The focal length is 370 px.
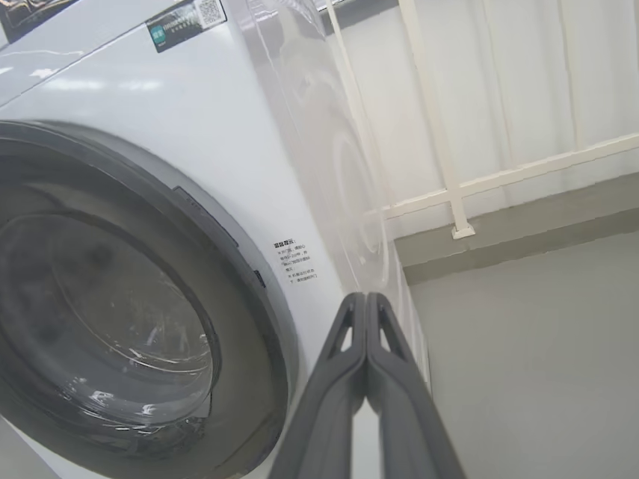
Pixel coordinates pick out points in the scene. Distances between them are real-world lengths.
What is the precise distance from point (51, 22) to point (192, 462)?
0.47 meters

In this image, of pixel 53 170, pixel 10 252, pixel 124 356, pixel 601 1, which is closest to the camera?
pixel 53 170

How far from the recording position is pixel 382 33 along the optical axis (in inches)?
38.59

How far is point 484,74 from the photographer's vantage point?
0.97 metres

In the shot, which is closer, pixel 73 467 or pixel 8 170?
pixel 8 170

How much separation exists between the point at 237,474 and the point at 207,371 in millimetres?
124

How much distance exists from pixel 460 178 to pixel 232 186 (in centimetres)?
93.4

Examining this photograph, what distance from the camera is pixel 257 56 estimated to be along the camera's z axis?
295 millimetres

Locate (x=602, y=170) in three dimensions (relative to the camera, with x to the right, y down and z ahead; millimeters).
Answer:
(870, -215, 1050)

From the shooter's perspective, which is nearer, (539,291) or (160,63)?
(160,63)

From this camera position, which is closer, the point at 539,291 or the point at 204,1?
the point at 204,1

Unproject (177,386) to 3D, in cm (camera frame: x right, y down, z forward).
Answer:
(-19.1, 19.9, 50.6)

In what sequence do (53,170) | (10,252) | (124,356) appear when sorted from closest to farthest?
1. (53,170)
2. (10,252)
3. (124,356)

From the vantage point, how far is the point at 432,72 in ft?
3.22

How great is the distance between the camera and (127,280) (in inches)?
17.93

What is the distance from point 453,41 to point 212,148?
2.972 feet

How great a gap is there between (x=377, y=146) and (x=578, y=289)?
65.4cm

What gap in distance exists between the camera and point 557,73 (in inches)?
36.61

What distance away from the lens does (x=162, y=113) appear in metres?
0.31

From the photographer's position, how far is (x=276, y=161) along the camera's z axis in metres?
0.31

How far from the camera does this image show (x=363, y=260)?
0.43 m

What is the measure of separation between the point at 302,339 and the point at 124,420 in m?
0.29

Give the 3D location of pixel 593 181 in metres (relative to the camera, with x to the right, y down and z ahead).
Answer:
(0.849, -0.179, 1.063)
